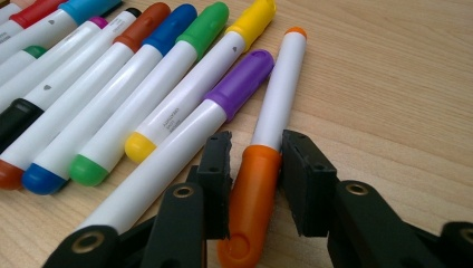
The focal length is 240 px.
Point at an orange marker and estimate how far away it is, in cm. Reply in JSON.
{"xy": [251, 195], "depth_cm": 7.7}
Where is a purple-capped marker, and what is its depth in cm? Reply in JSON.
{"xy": [140, 189], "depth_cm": 9.6}
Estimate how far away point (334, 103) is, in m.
0.131
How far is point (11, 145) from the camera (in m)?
0.100
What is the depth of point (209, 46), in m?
0.153
